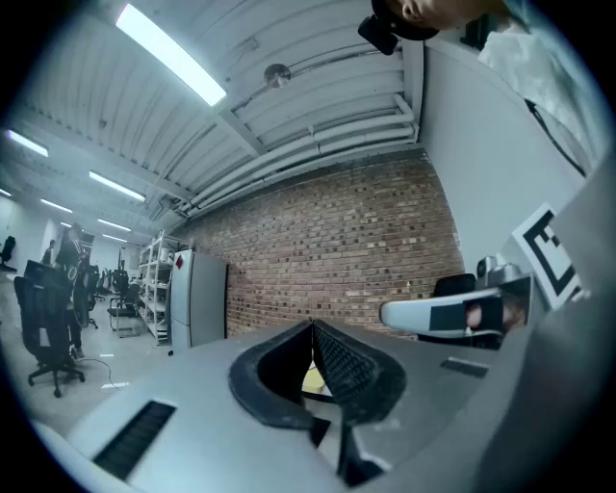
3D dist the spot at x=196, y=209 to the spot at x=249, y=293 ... 6.7 feet
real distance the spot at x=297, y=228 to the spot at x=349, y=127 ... 3.8 feet
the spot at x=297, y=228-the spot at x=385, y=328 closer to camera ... The spot at x=385, y=328
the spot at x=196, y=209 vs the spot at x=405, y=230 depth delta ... 3.9 feet
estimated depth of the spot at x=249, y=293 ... 5.4 feet
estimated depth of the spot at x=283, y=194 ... 5.9 feet
